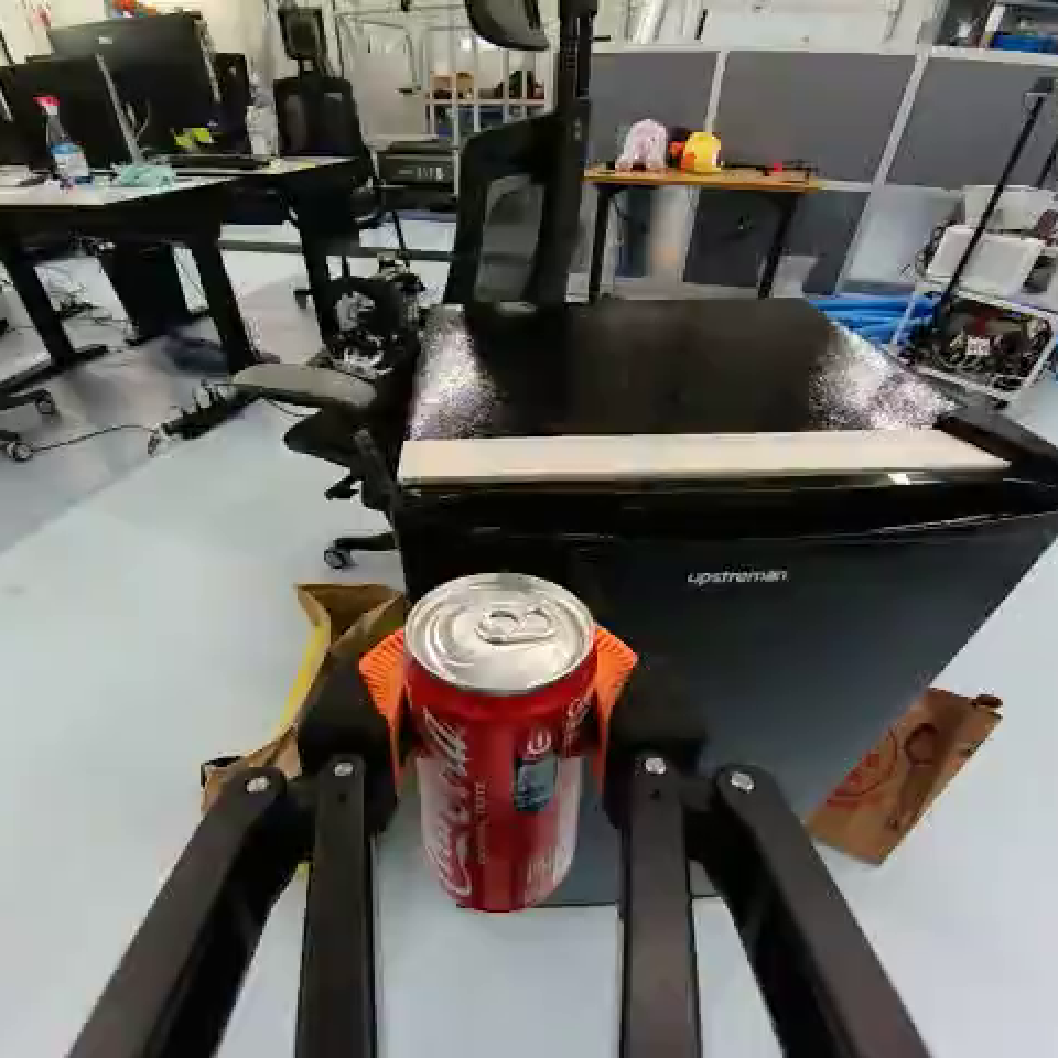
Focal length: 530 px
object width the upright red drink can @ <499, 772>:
1.8 inches.
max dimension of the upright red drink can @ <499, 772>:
4.6 inches.
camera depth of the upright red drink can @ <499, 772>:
5.9 inches.
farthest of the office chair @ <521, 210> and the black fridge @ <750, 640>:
The office chair.
